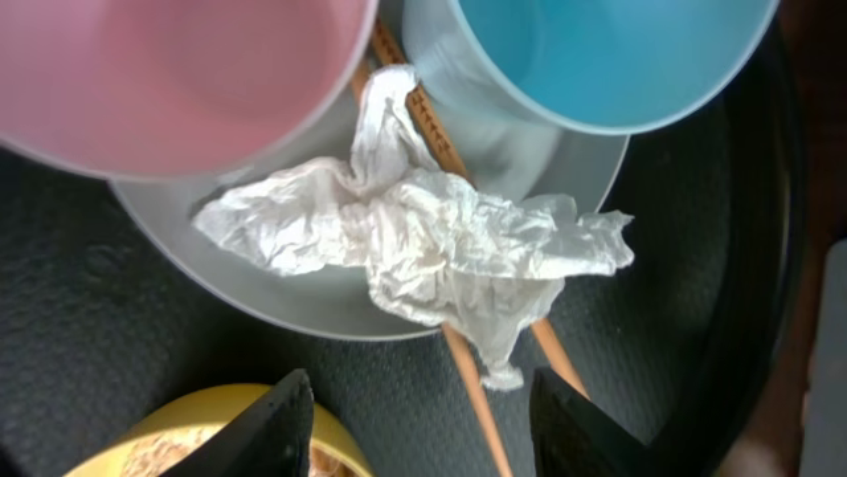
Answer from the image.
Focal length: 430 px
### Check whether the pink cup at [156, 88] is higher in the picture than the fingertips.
Yes.

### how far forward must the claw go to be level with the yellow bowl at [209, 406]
3.1 centimetres.

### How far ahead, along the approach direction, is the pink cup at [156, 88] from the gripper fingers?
7.3 centimetres.

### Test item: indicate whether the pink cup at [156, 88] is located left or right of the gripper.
Left.

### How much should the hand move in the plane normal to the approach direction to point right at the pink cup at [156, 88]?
Left 8.5 centimetres / up 5.6 centimetres.

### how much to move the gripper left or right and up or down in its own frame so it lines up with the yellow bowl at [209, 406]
Left 7.0 centimetres / down 3.9 centimetres.

